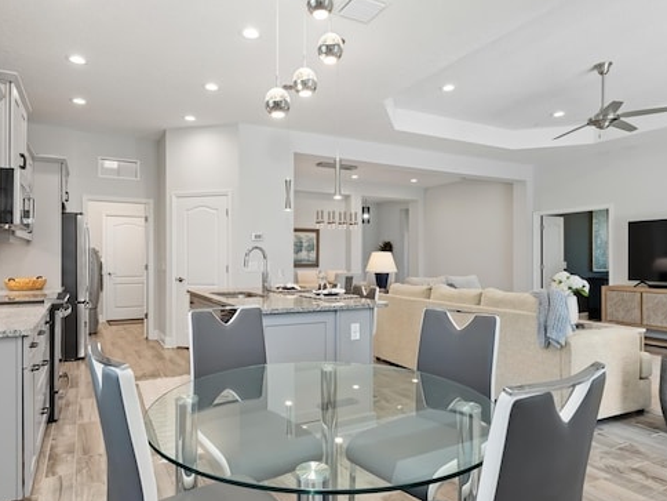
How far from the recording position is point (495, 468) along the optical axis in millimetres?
916

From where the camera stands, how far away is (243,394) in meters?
1.90

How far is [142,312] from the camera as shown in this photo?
8.55 meters

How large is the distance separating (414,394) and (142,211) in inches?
310

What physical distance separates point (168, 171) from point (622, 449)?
5497 mm

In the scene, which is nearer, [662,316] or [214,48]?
[214,48]

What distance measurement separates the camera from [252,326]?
8.01 feet

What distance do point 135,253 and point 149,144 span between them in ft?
9.28

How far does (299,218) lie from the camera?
10.7m

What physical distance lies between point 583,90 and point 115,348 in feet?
21.3

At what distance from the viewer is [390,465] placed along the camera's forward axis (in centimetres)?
142

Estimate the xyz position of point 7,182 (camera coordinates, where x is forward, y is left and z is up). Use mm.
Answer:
(2908, 2144, 442)

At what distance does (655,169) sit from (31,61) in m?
7.89

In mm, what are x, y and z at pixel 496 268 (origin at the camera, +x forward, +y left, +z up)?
(9118, -3182, -360)

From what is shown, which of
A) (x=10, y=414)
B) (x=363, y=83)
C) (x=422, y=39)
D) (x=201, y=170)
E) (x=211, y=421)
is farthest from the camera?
(x=201, y=170)

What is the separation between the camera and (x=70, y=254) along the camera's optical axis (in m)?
5.00

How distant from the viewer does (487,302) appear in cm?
415

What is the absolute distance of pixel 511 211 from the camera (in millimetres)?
8875

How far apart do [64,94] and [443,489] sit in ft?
16.3

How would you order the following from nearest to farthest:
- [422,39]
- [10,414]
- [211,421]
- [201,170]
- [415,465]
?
[415,465] < [211,421] < [10,414] < [422,39] < [201,170]

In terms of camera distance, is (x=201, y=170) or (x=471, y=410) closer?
(x=471, y=410)

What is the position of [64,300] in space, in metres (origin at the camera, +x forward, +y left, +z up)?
(3.69, 2.24, -0.41)

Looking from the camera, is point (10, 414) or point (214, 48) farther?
point (214, 48)
